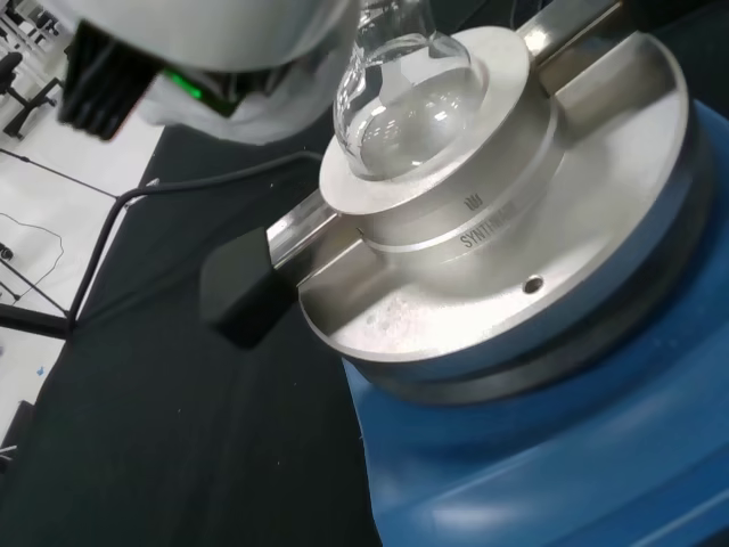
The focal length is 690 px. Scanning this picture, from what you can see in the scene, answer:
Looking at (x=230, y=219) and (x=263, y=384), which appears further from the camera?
(x=230, y=219)

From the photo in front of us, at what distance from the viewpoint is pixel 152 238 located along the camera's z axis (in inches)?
23.12

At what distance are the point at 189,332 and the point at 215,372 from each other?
0.06 metres

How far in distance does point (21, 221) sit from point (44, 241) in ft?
1.35

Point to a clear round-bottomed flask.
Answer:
[399, 91]

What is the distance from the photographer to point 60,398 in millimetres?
500

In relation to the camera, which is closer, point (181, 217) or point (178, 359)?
point (178, 359)

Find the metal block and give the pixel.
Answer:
(490, 217)

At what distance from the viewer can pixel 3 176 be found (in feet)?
11.30

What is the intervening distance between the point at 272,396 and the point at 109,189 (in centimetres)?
223.0

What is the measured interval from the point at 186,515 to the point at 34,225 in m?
2.67

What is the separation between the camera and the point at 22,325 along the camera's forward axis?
61.1 cm

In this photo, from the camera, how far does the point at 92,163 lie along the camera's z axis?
2.74 metres

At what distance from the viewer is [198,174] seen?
24.25 inches

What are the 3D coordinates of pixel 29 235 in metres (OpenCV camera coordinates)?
(-1.294, -0.150, 2.685)

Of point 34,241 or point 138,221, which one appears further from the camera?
point 34,241

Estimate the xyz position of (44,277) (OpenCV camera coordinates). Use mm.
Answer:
(-1051, 10, 2287)

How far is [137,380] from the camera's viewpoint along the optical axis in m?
0.45

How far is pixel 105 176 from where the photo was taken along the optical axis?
254.1cm
